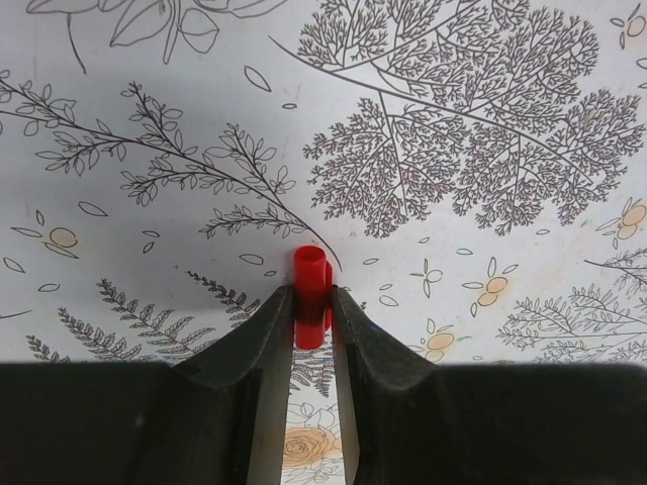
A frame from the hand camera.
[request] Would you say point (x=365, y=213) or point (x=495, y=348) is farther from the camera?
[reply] point (x=495, y=348)
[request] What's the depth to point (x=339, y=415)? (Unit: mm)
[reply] ~91 mm
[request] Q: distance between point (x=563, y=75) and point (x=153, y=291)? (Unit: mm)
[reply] ~151 mm
